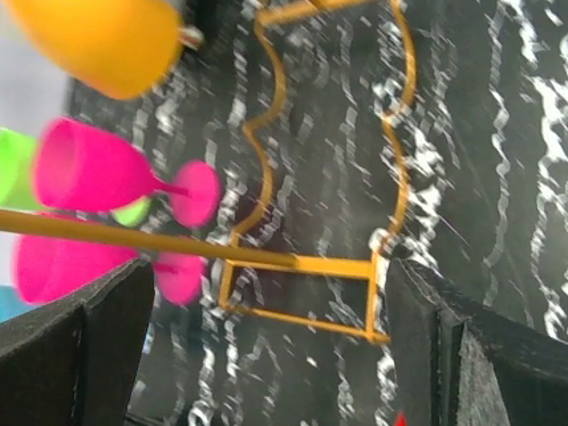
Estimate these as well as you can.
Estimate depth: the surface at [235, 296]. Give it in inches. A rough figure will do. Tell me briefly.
The estimated depth of the surface at [235, 296] from the camera is 21 inches.

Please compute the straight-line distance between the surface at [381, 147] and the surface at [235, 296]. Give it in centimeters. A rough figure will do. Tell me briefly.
The straight-line distance between the surface at [381, 147] and the surface at [235, 296] is 21 centimeters.

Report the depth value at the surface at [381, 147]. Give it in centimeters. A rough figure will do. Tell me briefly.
The camera sees the surface at [381, 147] at a depth of 45 centimeters.

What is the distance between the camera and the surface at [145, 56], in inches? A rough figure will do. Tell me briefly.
The z-distance from the camera to the surface at [145, 56] is 14 inches.

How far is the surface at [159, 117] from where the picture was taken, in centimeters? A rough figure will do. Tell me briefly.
The estimated depth of the surface at [159, 117] from the camera is 66 centimeters.

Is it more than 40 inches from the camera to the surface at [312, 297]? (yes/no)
No.

